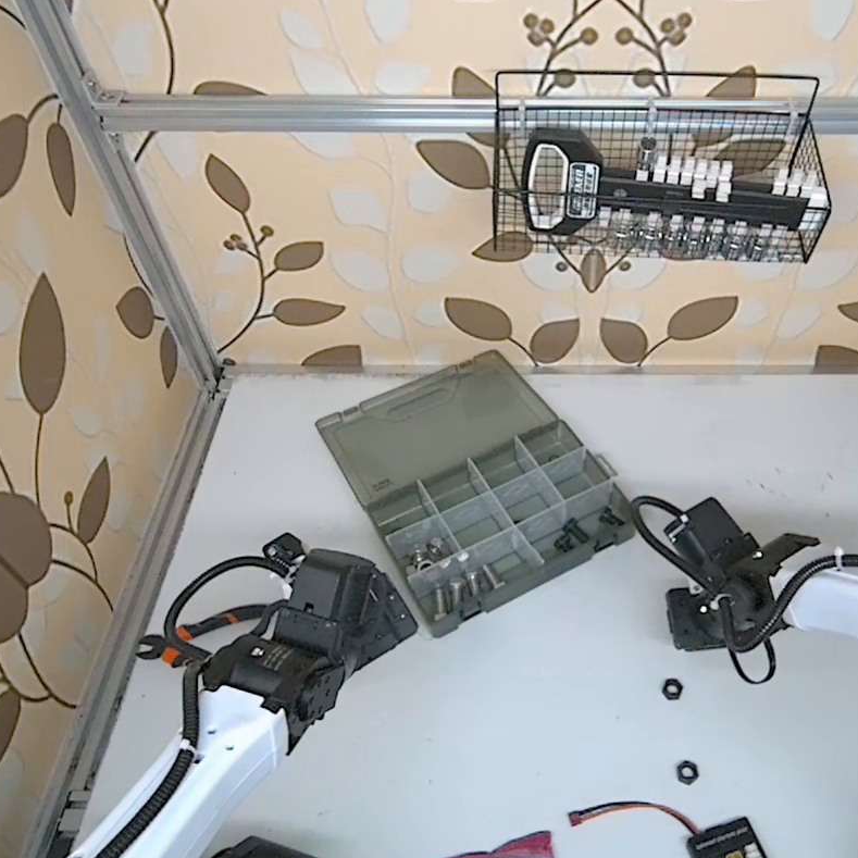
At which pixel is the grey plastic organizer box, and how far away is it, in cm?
(473, 487), 108.2 cm
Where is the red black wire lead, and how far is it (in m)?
(574, 816), 0.824 m
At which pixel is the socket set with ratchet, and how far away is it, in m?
(649, 206), 0.850 m
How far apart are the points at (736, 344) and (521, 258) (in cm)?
36.1
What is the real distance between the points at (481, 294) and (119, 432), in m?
0.514
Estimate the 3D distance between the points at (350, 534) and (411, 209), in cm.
43.1
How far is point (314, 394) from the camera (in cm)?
121.3
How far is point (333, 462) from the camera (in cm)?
109.7
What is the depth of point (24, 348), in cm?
84.3
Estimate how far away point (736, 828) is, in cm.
80.8
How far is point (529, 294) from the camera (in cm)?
115.2
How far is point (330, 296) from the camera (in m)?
1.160
